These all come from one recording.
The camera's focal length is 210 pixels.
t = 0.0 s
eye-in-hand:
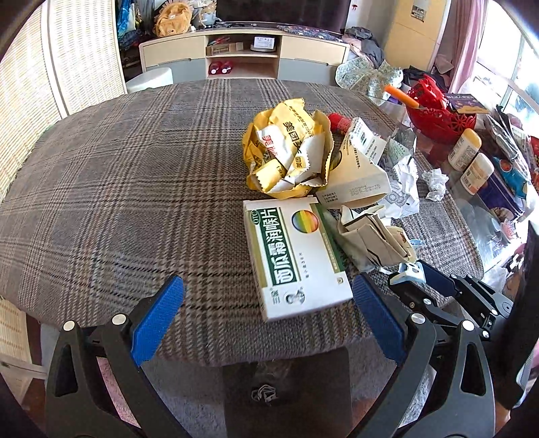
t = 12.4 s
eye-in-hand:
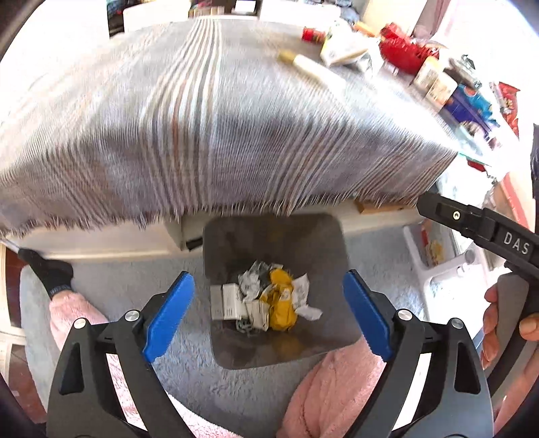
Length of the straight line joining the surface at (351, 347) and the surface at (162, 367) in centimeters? 41.1 cm
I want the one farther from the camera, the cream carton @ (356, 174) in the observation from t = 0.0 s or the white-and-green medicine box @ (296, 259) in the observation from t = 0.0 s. The cream carton
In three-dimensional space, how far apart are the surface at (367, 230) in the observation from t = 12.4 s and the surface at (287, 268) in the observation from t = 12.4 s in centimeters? 30.2 cm
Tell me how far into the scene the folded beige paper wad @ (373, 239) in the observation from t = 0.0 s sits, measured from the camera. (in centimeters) 15.0 cm
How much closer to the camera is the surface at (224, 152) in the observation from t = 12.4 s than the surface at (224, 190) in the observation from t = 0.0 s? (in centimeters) 5.1 cm
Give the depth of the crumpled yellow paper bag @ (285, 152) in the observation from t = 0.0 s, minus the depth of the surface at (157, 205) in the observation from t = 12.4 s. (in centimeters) -4.2 cm
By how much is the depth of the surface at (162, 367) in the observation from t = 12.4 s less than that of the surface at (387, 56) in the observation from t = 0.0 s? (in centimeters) 81.8 cm
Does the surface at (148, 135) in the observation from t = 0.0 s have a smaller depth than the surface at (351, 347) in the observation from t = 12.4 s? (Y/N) Y
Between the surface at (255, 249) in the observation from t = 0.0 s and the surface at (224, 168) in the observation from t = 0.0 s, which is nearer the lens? The surface at (255, 249) in the observation from t = 0.0 s
